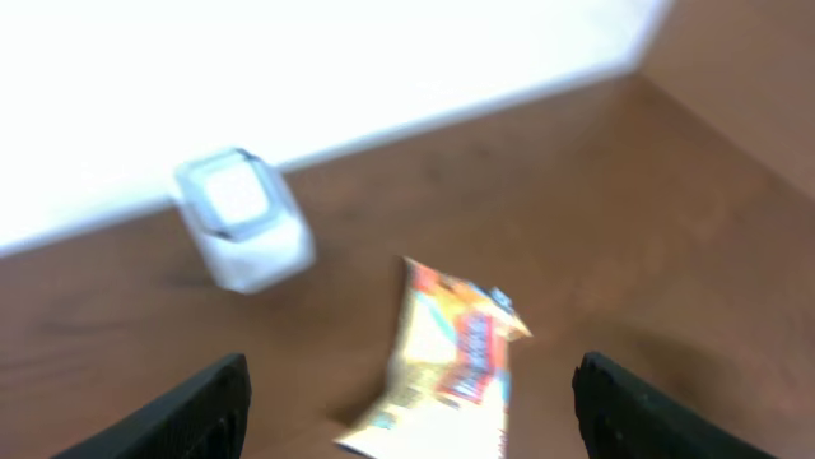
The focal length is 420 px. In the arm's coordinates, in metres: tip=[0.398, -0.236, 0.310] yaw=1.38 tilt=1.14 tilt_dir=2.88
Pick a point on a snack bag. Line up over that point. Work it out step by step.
Snack bag: pixel (437, 416)
Spot straight below the gripper: below the image
Offset right in the image ≈ 0.062 m
Offset up in the image ≈ 0.055 m
Image right, in the arm's axes = (cos(yaw), sin(yaw)) = (cos(1.38), sin(1.38)) = (0.190, 0.982)
Image up, in the arm's axes = (-sin(yaw), cos(yaw)) = (-0.982, 0.190)
Move = offset right × image right + offset up × image up = 0.062 × (0.190, 0.982) + 0.055 × (-0.982, 0.190) = (-0.042, 0.071) m
New position = tip + move = (0.398, -0.236) + (-0.042, 0.071) = (0.356, -0.165) m
Distance to move = √((-0.042)² + 0.071²) = 0.082 m
Lined up before the move (within 0.02 m)? 0.082 ≥ 0.02, so no
